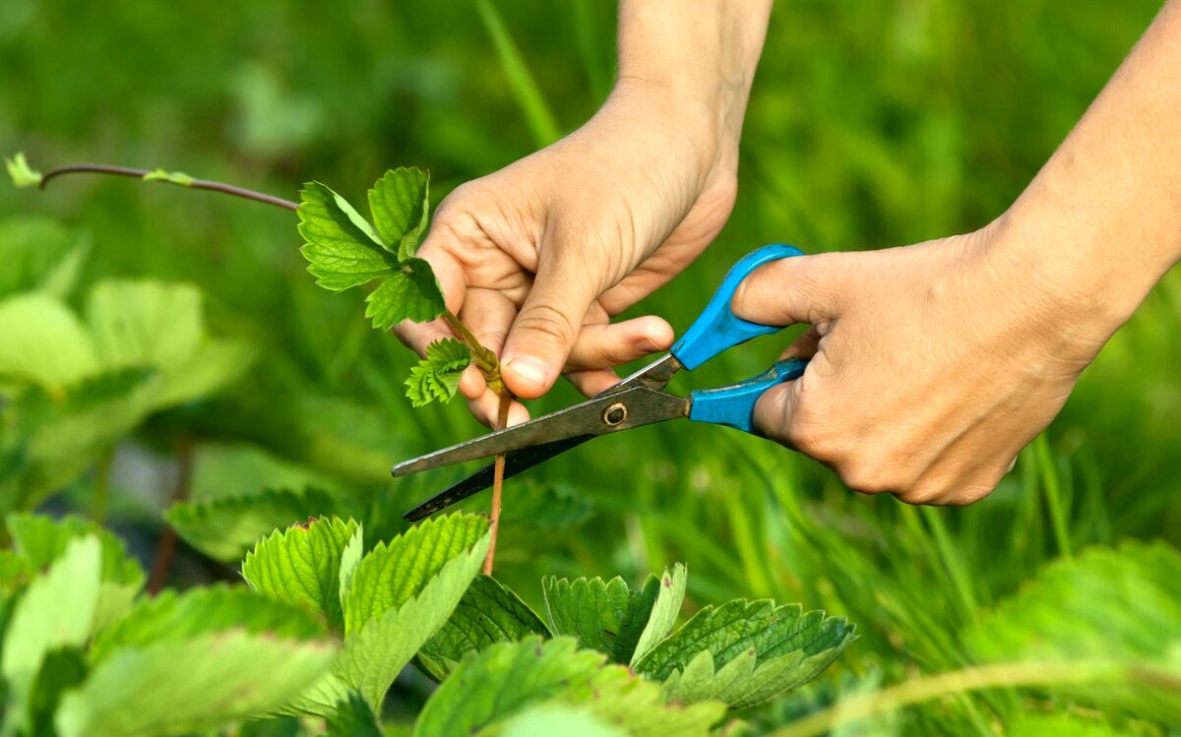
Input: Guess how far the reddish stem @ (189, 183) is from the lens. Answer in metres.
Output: Around 0.58 metres
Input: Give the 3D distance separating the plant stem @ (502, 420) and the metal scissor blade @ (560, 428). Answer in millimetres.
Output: Around 34 millimetres
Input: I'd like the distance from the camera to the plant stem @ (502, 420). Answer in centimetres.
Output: Around 64 centimetres
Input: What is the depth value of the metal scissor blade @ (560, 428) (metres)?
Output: Around 0.66 metres
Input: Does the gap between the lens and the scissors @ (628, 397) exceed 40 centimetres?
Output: Yes
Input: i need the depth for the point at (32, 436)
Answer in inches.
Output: Around 28 inches
